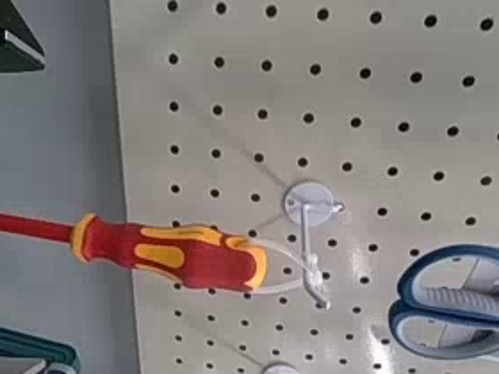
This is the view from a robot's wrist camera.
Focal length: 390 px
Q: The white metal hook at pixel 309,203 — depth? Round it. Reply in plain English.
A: That's 26 cm.
